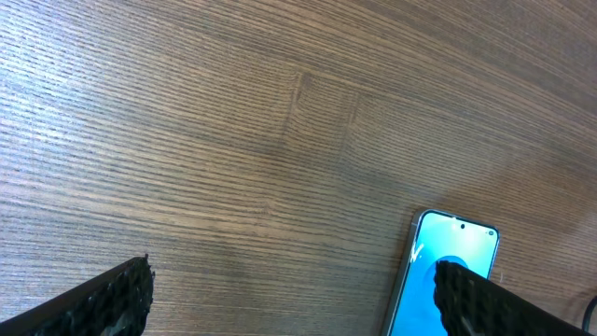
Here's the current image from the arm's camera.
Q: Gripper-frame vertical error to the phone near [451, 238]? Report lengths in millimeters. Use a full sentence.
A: In gripper coordinates, the vertical correction needed to align with the phone near [451, 238] is 57 mm down.
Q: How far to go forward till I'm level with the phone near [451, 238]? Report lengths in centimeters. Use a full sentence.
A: The approach depth from the fingertips to the phone near [451, 238] is about 8.8 cm.
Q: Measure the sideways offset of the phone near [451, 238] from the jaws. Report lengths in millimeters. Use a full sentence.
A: The lateral shift required before the jaws line up with the phone near [451, 238] is 101 mm to the right.
